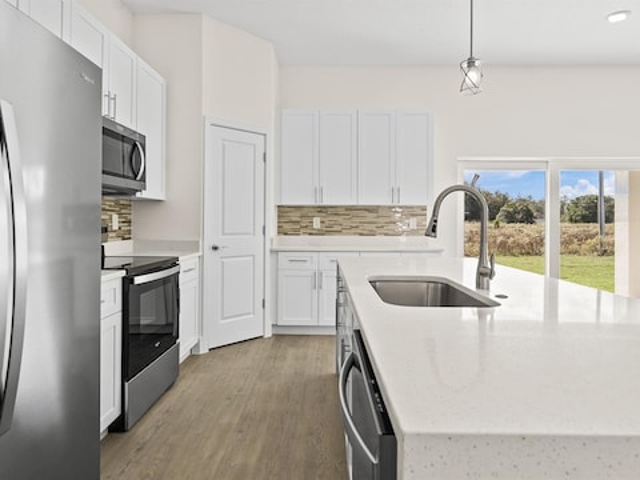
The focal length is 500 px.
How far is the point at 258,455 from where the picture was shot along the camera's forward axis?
2262 millimetres

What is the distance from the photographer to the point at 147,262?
2820 millimetres

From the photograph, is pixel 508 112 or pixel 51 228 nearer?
pixel 51 228

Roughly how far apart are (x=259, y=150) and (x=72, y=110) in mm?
3040

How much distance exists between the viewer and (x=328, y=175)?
4.95 m

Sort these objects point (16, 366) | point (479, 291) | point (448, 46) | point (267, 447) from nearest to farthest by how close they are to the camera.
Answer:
point (16, 366), point (479, 291), point (267, 447), point (448, 46)

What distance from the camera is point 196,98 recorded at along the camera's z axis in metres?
4.05

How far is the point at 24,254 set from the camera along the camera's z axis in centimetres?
116

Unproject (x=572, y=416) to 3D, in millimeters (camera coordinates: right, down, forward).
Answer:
(294, 205, 576)

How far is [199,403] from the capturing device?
9.55ft

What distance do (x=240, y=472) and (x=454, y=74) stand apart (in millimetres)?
4498

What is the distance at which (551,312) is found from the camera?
1239mm

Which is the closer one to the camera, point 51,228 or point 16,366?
point 16,366

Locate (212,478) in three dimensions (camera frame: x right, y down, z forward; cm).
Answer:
(-45, 99, 206)

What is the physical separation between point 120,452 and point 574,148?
501 centimetres

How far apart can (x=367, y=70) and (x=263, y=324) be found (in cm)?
284

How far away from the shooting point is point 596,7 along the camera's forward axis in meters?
3.88

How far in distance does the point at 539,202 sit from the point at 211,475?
4545mm

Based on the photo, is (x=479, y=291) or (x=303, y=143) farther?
(x=303, y=143)

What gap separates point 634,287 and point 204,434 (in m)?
4.93

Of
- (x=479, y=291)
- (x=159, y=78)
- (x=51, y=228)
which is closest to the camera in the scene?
(x=51, y=228)

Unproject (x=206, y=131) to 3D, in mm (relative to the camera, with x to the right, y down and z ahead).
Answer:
(-930, -887, 4043)

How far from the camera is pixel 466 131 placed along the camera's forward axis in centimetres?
521
